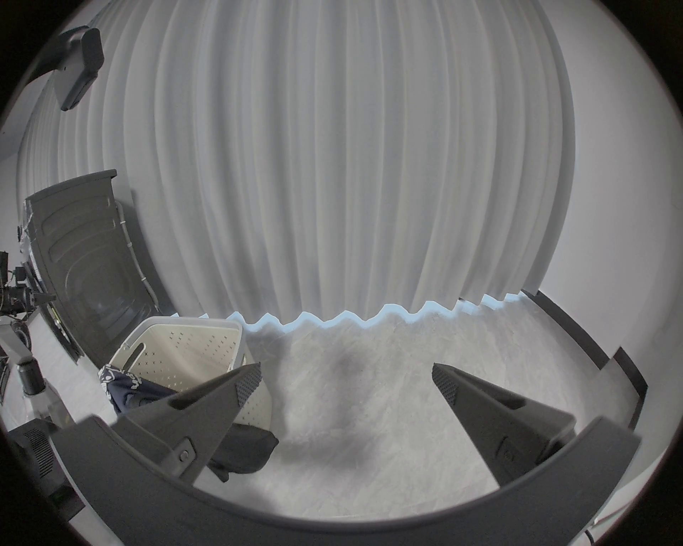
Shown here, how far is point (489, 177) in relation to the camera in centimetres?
57.3

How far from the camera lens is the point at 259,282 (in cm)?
80.3

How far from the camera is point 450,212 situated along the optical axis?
2.200 ft

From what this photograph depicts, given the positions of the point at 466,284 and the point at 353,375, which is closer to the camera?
the point at 353,375

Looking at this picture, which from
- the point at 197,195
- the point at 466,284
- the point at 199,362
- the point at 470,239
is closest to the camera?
the point at 199,362

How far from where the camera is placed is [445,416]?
471 millimetres

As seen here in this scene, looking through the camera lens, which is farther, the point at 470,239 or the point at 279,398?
the point at 470,239

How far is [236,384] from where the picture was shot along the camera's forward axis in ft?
0.25

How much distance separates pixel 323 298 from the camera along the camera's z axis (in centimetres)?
81.5

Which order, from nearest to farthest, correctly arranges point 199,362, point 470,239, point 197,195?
point 199,362 < point 197,195 < point 470,239

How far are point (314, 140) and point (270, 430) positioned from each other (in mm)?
941

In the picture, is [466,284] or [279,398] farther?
[466,284]

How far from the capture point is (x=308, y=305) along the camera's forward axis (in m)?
0.89

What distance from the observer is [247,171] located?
0.58 metres

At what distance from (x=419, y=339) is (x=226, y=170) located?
1.06 meters

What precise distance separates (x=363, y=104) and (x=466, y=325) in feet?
3.52

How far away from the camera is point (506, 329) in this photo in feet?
2.55

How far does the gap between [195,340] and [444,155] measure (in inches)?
39.71

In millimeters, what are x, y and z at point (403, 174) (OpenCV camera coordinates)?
(218, -350, 595)

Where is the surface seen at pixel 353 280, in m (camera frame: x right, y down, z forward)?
(0.052, 0.034, 0.816)

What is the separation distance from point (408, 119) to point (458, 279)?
731mm

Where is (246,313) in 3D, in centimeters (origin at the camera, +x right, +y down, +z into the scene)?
(-46.3, 19.6, 82.7)

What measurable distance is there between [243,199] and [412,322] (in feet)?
3.11
